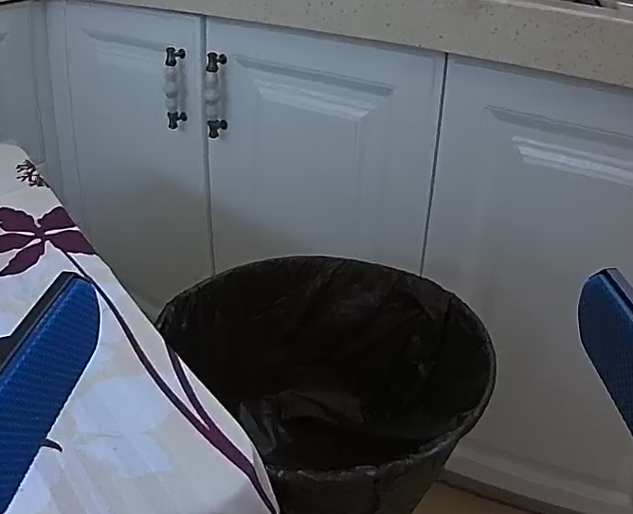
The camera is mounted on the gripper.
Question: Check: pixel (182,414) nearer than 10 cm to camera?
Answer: No

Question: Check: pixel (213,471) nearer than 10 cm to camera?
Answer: No

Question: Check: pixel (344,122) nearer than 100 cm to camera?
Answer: Yes

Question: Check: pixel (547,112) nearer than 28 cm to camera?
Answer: No

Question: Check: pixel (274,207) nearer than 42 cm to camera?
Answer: No

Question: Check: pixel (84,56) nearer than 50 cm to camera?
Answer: No

